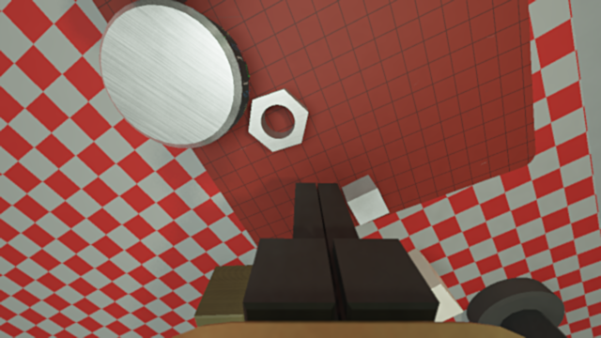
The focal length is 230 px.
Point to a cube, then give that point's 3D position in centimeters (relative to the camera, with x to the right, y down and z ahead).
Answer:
[364,200], at (5.1, 2.5, 17.9)

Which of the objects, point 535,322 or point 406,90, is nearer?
point 406,90

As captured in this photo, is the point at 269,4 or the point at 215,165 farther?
the point at 215,165

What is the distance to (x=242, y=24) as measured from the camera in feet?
0.505

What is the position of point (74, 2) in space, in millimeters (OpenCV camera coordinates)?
(-149, -110, 149)

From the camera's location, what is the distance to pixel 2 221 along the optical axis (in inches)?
8.52

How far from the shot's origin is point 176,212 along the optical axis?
21.3 centimetres

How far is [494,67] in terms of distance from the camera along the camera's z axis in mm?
164

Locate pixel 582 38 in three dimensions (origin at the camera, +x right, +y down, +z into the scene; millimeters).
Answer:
(1159, -534, 930)

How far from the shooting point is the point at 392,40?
158mm

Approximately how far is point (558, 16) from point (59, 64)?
0.349 m

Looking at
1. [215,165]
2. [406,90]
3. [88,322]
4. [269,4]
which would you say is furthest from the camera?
[88,322]

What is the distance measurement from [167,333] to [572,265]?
46.7cm

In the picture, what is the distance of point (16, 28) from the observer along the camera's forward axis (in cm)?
15.5

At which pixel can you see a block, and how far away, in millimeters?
(223, 296), 204 millimeters

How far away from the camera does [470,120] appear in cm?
17.9

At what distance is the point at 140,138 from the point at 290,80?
0.431 ft

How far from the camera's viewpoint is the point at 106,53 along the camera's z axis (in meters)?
0.129

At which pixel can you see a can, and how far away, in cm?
[174, 73], 13.4 cm

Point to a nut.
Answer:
(269, 134)

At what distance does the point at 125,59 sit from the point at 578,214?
389 millimetres
